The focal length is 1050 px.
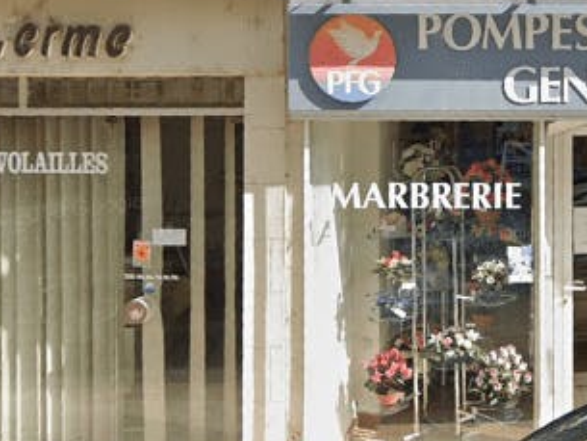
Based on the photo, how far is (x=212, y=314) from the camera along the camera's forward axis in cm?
701

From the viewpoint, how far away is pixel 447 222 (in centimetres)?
668

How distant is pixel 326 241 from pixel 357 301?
19.8 inches

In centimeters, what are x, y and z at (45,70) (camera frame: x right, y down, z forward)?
(-149, -92, 683)

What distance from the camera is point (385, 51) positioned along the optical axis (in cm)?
621

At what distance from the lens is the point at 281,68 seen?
6.51 meters

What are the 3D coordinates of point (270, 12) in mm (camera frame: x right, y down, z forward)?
(-128, -1259, 6492)

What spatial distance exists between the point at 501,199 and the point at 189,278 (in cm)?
208

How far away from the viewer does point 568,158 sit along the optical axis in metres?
6.50

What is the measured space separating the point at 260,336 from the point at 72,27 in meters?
2.20

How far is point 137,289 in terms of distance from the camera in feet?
23.4

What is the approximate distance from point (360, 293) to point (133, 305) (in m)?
1.46

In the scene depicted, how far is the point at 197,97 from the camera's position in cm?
692

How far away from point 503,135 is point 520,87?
0.43 meters

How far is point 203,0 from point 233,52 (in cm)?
36

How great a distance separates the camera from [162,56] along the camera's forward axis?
21.9 ft

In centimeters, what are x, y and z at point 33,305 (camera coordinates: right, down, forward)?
(-165, 55, 731)

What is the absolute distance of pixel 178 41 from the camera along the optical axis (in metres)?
6.63
